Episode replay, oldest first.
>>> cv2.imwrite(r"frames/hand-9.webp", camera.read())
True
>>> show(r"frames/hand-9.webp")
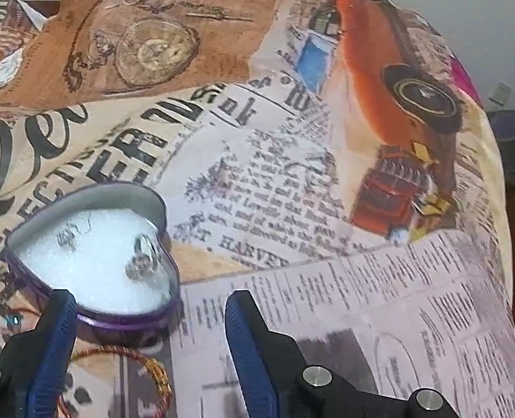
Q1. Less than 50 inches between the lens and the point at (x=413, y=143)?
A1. Yep.

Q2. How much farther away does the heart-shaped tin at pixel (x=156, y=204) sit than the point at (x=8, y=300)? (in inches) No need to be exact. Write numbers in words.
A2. Two inches.

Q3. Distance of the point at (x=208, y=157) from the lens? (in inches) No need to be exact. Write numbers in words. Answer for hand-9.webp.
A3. Twelve inches.

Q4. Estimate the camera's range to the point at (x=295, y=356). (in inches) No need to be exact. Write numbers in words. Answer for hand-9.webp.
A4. Four inches.

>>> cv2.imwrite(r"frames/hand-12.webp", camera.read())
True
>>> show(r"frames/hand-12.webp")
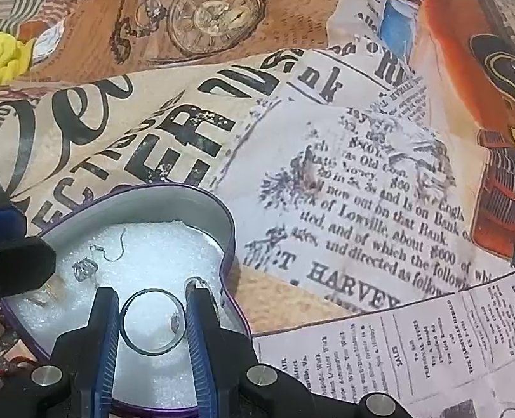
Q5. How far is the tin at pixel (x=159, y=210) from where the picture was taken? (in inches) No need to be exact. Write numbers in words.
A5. Seven inches.

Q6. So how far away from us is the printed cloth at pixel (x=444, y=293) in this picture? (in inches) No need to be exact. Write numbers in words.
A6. Seven inches.

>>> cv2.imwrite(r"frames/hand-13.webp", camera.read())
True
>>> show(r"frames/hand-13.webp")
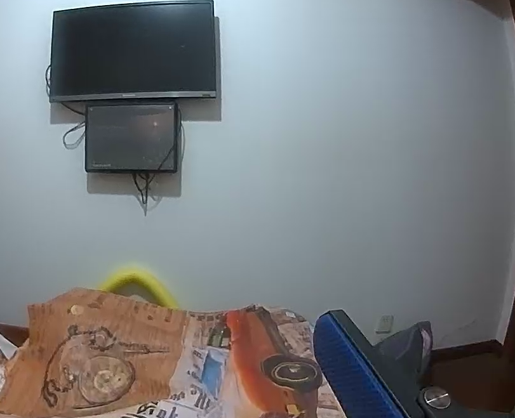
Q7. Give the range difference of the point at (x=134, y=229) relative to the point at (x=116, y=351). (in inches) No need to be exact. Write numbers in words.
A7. Thirty-two inches.

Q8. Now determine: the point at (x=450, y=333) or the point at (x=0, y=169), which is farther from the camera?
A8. The point at (x=450, y=333).

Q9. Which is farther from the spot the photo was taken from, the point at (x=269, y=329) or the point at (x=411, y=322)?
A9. The point at (x=411, y=322).

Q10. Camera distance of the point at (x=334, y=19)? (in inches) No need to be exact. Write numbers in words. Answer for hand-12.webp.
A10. Fifteen inches.

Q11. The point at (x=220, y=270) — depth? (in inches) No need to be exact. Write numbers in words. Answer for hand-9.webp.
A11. Ten inches.

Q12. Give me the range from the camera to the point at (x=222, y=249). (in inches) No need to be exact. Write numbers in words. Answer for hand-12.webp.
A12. Six inches.

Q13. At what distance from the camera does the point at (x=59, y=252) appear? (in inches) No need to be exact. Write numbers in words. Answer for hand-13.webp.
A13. Sixty-three inches.

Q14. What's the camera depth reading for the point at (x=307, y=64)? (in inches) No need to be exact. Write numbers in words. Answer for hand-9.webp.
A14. Twenty-two inches.

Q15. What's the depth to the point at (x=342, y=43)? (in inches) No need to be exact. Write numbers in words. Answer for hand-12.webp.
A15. Fourteen inches.

